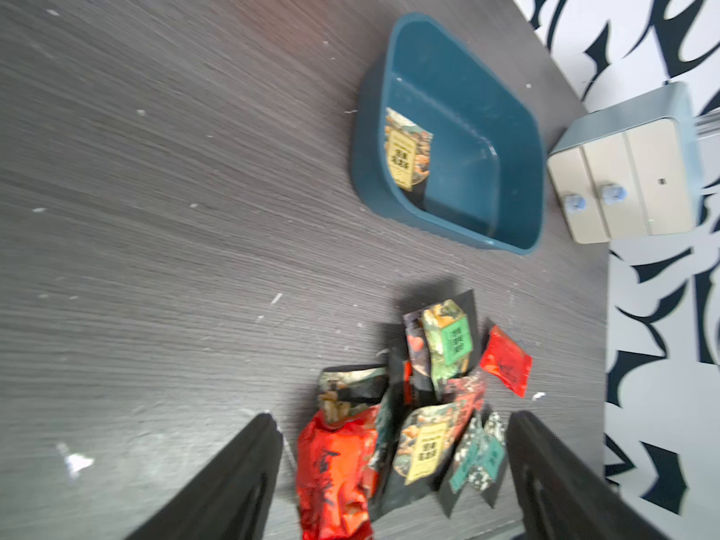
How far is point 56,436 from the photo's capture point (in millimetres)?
174

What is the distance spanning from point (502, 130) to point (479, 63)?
0.327 ft

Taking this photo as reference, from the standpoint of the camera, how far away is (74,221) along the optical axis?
180 millimetres

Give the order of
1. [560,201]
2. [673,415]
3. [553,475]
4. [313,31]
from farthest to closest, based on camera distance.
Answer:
[673,415] > [560,201] > [313,31] > [553,475]

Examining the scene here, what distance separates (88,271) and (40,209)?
0.118ft

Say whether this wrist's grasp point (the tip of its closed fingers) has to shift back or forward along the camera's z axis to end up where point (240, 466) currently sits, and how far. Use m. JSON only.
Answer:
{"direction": "back", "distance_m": 0.019}

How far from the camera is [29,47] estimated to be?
17.2 cm

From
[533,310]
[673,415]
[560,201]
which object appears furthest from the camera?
[673,415]

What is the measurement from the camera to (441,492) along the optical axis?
292 millimetres

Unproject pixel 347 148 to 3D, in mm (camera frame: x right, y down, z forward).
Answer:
(-10, -104, 276)

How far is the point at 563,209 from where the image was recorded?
0.515 meters

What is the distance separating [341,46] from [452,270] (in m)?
0.242

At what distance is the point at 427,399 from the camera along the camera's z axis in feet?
0.911

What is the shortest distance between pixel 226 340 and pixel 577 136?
57.6cm

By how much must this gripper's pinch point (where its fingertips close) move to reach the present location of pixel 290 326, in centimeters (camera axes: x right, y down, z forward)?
(-6.1, -0.8, 14.6)

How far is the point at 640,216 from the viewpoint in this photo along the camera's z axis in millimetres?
437

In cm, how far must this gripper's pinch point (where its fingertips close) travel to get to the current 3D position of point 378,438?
18.6

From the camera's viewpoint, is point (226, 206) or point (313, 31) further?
point (313, 31)

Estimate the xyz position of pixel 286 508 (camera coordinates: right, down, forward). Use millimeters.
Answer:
(-53, 166, 235)

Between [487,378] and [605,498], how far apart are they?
1.141 feet

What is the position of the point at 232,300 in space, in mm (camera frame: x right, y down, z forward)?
(-88, 20, 221)

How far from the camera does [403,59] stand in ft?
0.923

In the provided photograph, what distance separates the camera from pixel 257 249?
9.09 inches

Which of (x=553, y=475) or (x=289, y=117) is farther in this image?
(x=289, y=117)

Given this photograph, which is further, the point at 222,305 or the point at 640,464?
the point at 640,464

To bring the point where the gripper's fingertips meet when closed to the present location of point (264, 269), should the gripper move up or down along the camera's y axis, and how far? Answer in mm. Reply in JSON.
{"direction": "up", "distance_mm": 49}

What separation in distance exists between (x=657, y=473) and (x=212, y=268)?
86.6 centimetres
